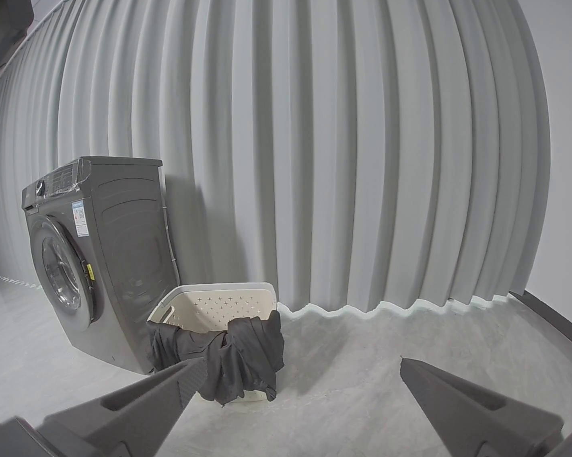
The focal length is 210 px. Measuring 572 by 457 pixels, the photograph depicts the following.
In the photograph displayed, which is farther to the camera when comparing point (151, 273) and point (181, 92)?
point (181, 92)

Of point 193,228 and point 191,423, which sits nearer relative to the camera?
point 191,423

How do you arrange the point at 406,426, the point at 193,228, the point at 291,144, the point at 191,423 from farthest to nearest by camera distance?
1. the point at 193,228
2. the point at 291,144
3. the point at 191,423
4. the point at 406,426

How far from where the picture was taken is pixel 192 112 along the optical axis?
3.161ft

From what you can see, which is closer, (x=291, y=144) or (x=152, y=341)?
(x=152, y=341)

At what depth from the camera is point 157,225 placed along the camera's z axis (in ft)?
2.723

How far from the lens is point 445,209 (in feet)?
3.008

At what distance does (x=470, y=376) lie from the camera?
1.689 ft

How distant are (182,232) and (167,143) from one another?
44.9 centimetres

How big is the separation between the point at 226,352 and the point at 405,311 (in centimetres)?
101.9

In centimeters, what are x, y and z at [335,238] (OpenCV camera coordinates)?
(23.1, 4.4, 96.0)

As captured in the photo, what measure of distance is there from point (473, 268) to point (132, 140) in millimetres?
2064

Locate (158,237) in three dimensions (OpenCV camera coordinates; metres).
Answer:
(-0.552, 0.028, 0.831)

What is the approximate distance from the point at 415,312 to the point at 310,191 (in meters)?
0.894

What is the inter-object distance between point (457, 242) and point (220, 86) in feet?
4.683

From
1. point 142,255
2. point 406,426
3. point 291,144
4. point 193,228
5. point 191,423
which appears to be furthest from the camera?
point 193,228

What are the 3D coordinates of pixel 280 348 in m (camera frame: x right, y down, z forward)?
(-0.017, 0.322, 0.508)

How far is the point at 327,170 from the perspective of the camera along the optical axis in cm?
93.2

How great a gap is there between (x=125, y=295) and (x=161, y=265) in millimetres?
236

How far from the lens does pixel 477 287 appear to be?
965 mm

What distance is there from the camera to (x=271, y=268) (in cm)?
107.0

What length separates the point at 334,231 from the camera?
0.955 meters

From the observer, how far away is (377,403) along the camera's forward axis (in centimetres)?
51.3
